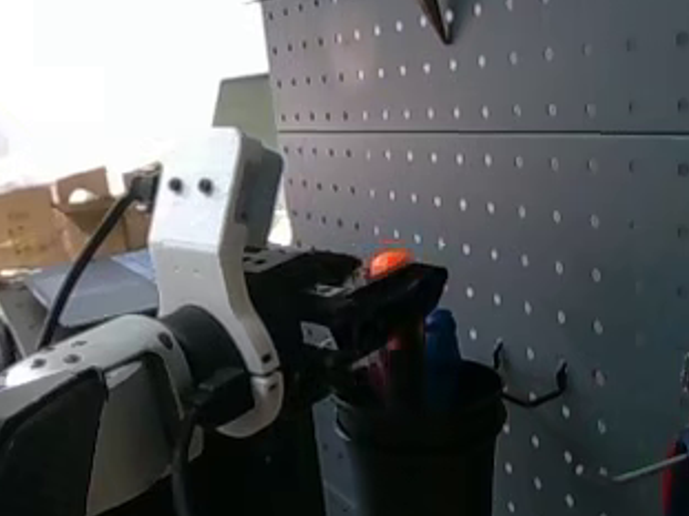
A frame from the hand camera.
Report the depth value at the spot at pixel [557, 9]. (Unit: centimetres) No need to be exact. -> ~40cm
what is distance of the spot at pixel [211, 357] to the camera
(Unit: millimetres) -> ~328mm
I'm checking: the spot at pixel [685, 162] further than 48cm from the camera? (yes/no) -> no
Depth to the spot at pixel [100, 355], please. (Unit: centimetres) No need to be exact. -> ~30cm
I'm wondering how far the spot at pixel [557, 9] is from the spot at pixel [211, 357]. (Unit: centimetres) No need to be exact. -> ~22cm
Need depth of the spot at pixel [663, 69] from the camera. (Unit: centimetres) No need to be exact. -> ~35cm
